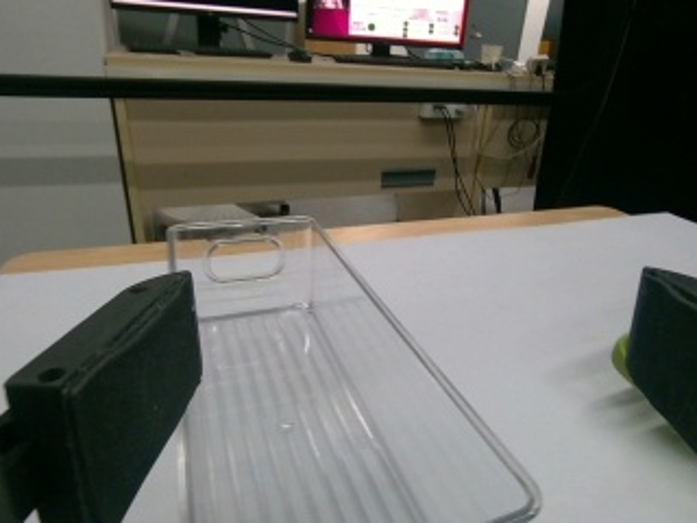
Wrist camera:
Q: What's the range from the camera to the surface at [223, 129]? Round it.
A: ~1.4 metres
Q: What's the as-the-crow-flies distance from the tray seen at [338, 434] to the surface at [190, 125]? Round it.
A: ~1.3 metres
Q: Is it the tray seen at [338, 434] or the surface at [35, 293] that's farther from the camera?
A: The surface at [35, 293]
